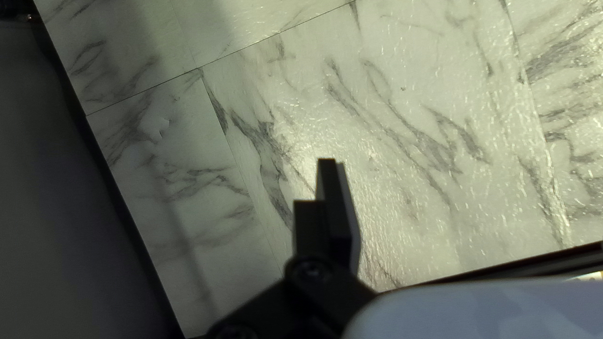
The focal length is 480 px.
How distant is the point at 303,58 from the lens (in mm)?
502

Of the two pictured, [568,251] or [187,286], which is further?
[187,286]

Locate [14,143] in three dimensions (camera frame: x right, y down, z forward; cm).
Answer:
(-29.8, -2.7, 48.7)

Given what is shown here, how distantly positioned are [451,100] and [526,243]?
167 mm

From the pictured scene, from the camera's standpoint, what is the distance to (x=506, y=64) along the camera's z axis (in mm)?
469

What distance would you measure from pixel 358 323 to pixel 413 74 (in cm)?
43.9

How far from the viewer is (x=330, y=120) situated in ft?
1.680

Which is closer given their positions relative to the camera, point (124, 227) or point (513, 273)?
point (513, 273)

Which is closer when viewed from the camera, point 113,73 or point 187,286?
point 113,73

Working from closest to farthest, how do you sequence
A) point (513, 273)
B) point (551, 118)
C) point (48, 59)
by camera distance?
point (551, 118)
point (513, 273)
point (48, 59)

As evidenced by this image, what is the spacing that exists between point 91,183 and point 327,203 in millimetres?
523

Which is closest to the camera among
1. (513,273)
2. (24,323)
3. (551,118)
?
(24,323)

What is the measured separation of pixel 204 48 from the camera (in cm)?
51.8

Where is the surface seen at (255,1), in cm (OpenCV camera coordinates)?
(-4.8, -17.2, 49.7)

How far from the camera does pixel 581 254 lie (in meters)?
0.498

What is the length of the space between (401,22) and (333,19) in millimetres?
66

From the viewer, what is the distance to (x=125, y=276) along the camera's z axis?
1.886 feet

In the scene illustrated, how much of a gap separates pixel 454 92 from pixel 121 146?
0.375 metres

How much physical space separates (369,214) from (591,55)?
253 millimetres

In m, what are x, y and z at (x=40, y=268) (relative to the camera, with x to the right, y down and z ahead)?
(-0.261, 0.099, 0.467)

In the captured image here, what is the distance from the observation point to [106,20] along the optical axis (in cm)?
53.0

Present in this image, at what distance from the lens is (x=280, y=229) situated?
553mm

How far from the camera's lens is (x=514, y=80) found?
1.546 feet
